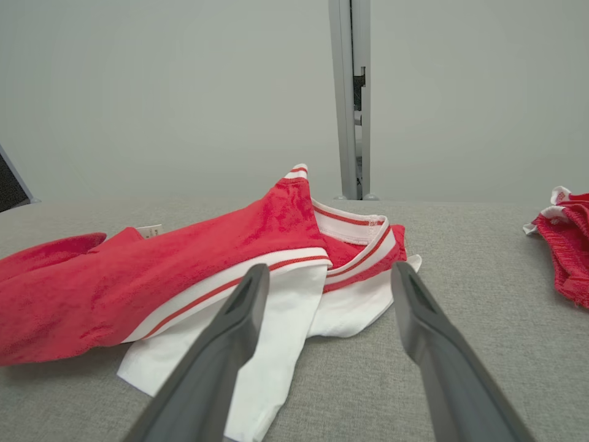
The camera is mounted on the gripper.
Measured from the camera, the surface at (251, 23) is 566 mm away.
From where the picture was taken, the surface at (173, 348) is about 209 mm away.
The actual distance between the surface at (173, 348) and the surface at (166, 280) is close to 47 mm.
